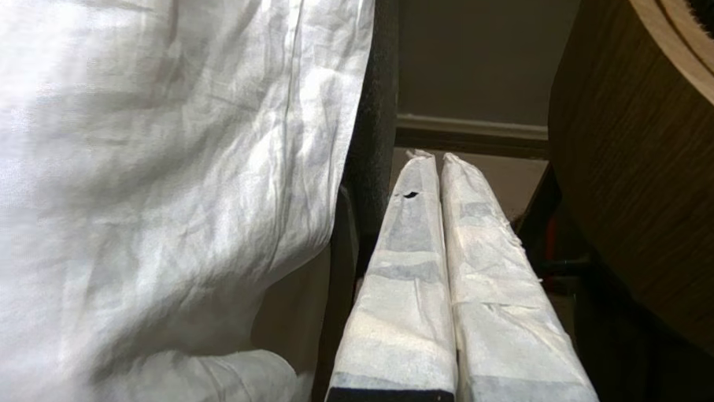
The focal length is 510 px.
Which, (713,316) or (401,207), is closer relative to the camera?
(401,207)

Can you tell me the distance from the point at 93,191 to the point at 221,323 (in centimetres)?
8.2

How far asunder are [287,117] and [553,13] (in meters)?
0.531

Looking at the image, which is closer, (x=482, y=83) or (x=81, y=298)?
(x=81, y=298)

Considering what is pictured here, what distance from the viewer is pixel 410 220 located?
0.356ft

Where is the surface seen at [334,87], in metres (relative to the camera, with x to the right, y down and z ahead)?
(-0.011, -0.059, 0.266)

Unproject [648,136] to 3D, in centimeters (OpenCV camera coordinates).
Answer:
(15.5, -3.4, 25.9)

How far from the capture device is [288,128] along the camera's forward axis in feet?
0.828

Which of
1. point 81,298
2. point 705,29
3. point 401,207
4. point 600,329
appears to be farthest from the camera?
point 600,329

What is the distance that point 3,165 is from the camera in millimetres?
156

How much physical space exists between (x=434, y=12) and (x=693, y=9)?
46.4 centimetres

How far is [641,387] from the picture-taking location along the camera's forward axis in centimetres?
70.8

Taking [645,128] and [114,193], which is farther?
[645,128]

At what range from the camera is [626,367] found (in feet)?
2.371

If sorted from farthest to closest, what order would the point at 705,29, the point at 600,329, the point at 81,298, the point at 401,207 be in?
1. the point at 600,329
2. the point at 705,29
3. the point at 81,298
4. the point at 401,207

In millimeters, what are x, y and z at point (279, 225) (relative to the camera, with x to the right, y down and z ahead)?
(-34, 11, 230)

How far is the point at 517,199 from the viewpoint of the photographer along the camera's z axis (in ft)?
2.823

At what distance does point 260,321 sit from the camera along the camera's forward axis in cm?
30.1

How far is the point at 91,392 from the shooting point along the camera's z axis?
0.522 feet

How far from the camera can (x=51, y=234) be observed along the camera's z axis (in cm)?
15.9

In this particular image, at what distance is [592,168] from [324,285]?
232mm

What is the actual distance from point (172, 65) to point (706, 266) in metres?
0.282

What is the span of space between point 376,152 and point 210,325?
35.6 centimetres
